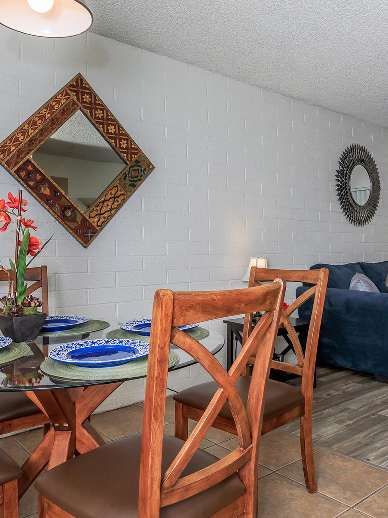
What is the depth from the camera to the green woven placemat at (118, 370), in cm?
133.7
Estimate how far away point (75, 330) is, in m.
2.047
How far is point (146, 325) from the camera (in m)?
1.959
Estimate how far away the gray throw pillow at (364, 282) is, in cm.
414.1
